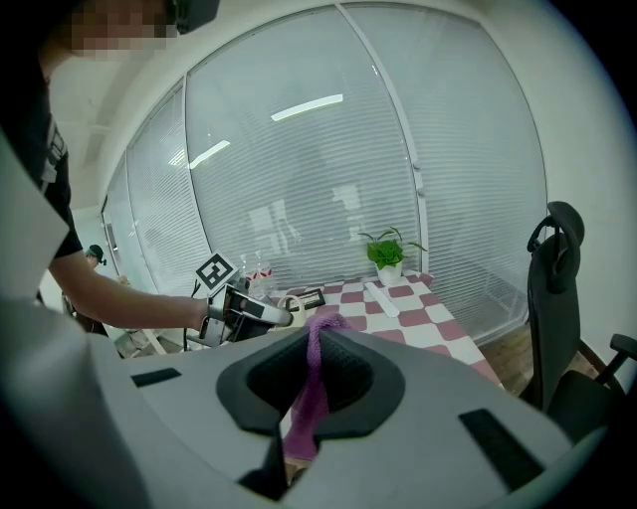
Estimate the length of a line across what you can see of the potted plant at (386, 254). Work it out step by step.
Actual size ≈ 12.8 cm
Edge pixels: (371, 261), (403, 248)
Size in pixels = √((403 - 371)² + (261 - 248)²) = 35 px
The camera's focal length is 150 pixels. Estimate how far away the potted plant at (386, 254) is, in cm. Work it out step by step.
Depth = focal length × actual size / size in pixels = 150 × 12.8 / 35 = 54.9 cm
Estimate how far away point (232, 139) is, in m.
0.59
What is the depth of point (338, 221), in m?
0.63
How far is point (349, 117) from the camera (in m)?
0.50
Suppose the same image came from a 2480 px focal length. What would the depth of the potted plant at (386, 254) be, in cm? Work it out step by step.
Depth = focal length × actual size / size in pixels = 2480 × 12.8 / 35 = 907.0 cm
